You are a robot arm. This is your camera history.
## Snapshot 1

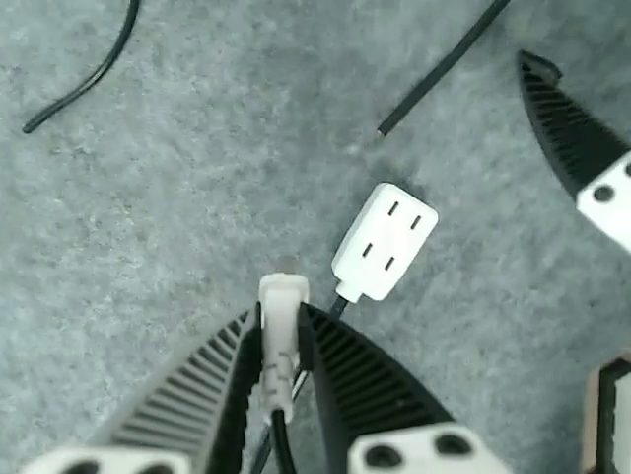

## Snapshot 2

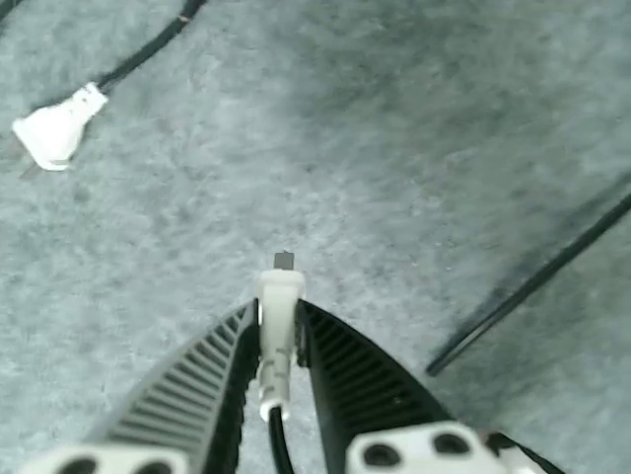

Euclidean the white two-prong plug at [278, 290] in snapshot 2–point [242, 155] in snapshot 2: 87 millimeters.
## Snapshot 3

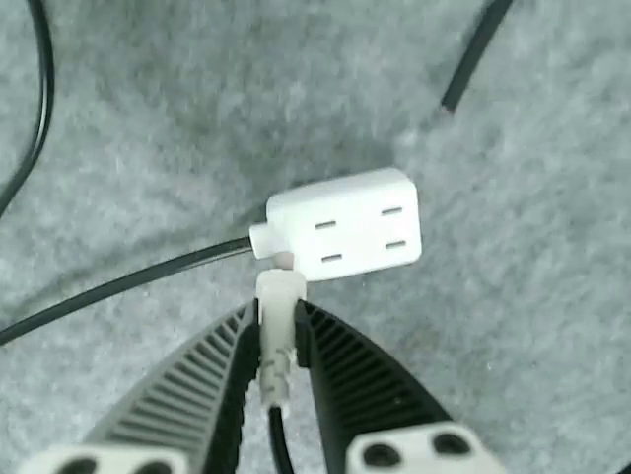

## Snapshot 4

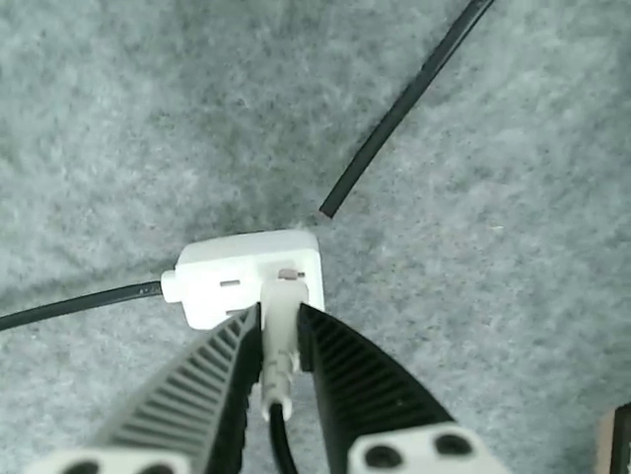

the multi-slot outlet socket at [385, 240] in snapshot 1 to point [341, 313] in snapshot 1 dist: 49 millimeters.
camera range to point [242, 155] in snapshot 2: 194 millimeters.
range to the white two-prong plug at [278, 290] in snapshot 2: 127 millimeters.
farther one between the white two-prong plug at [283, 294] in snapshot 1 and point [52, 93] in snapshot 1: Point [52, 93] in snapshot 1.
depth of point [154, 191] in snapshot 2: 198 millimeters.
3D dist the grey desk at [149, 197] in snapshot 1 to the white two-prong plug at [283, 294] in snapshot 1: 128 millimeters.
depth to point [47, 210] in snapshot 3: 166 millimeters.
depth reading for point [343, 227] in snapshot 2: 203 millimeters.
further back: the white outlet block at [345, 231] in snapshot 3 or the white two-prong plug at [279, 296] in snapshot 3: The white outlet block.
